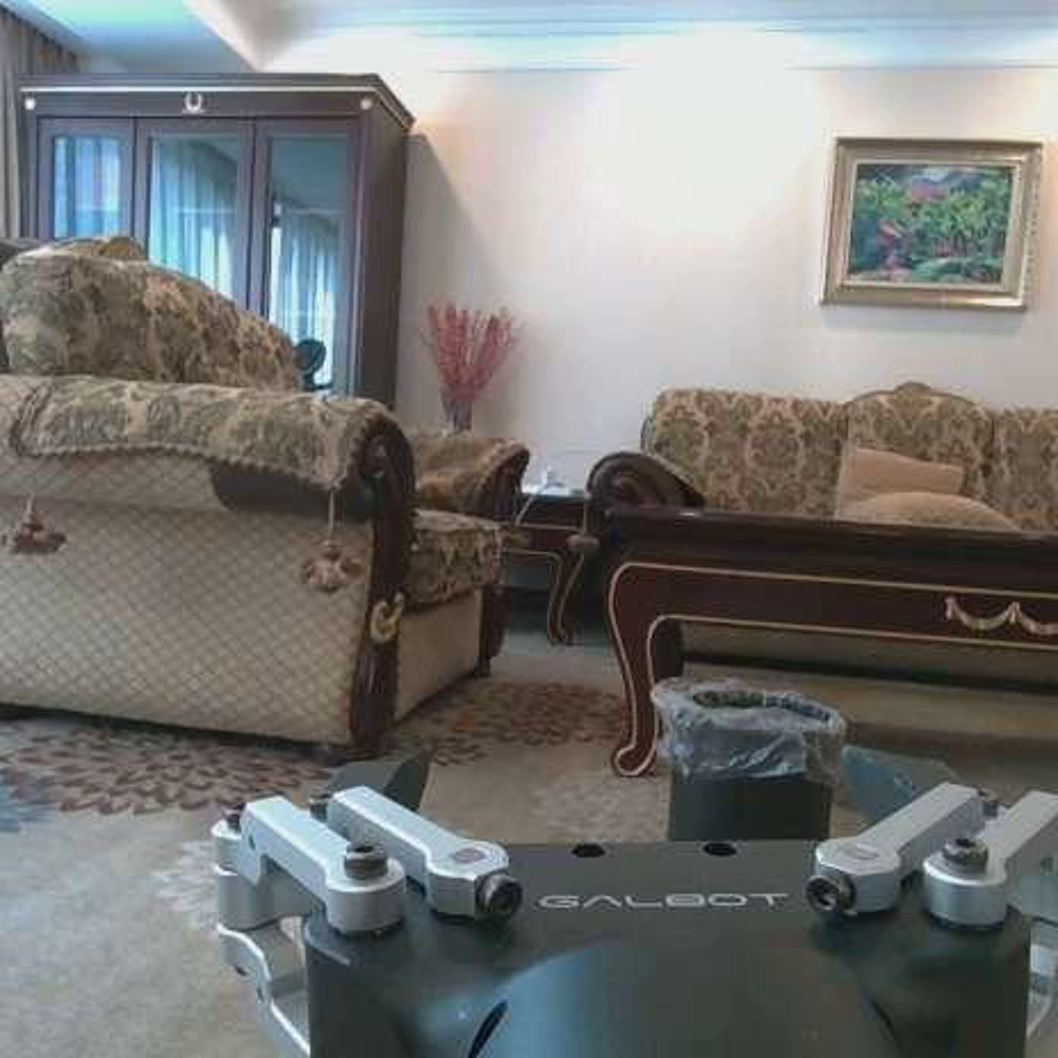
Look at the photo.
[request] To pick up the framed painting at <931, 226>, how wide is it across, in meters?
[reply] 0.784 meters.
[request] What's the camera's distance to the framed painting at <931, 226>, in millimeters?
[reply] 3575 millimeters.
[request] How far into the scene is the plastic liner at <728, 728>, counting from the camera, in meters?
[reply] 1.123 meters.
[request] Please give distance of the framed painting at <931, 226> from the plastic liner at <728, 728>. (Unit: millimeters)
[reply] 3139 millimeters.
